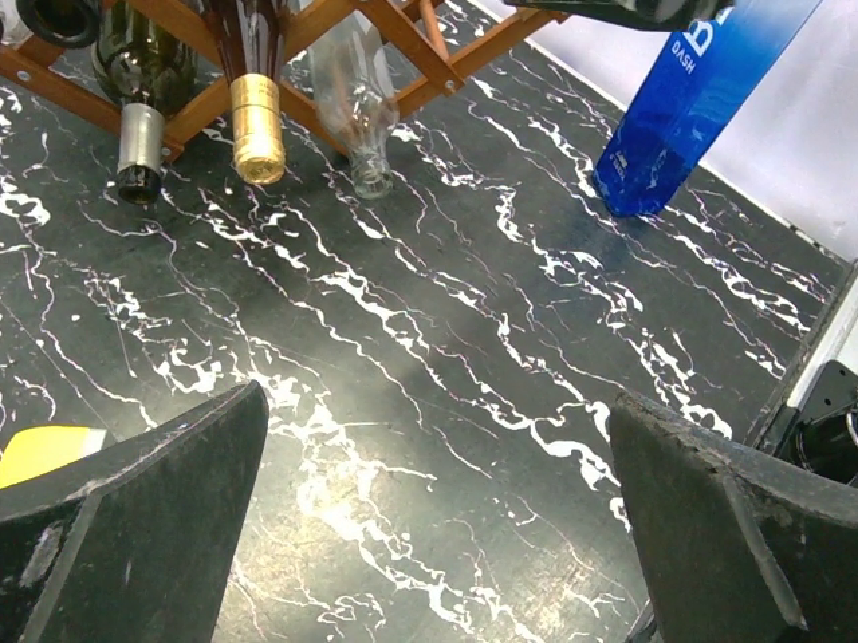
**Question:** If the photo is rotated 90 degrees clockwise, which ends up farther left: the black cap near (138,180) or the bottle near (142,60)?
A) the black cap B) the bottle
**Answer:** A)

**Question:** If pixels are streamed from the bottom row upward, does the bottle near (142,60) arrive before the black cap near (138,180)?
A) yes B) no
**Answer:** B)

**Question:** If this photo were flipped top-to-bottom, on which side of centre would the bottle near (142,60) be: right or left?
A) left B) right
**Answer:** A)

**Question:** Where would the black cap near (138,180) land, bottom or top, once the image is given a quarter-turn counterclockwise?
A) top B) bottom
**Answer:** B)

